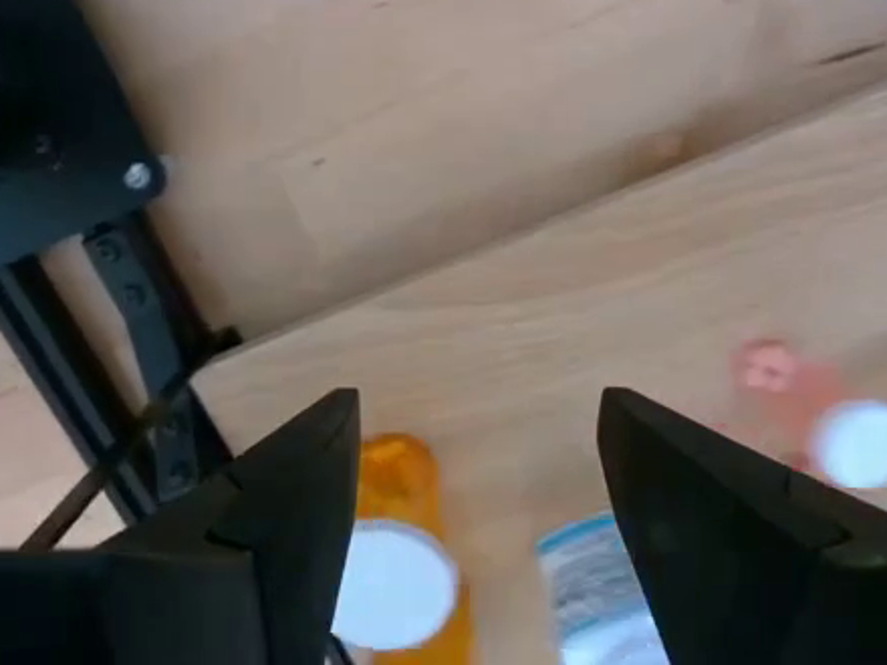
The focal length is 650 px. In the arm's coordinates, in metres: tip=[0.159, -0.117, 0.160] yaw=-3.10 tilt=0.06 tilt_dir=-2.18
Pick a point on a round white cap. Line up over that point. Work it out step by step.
Round white cap: at (869, 442)
Going straight down, the gripper lands at: (422, 231)
Error right in the image ≈ 0.122 m
Error up in the image ≈ -0.041 m
Image right, in the arm's axes = (cos(yaw), sin(yaw)) = (cos(-3.10), sin(-3.10)) = (-0.999, -0.042)
Image up, in the arm's axes = (-sin(yaw), cos(yaw)) = (0.042, -0.999)
Move = error right · image right + error up · image up = 0.122 · (-0.999, -0.042) + (-0.041) · (0.042, -0.999) = (-0.124, 0.036) m
Goal = tip + move = (0.159, -0.117) + (-0.124, 0.036) = (0.035, -0.081) m
Length of the move = √((-0.124)² + 0.036²) = 0.129 m
Lined up before the move (within 0.02 m)? 0.129 ≥ 0.02, so no
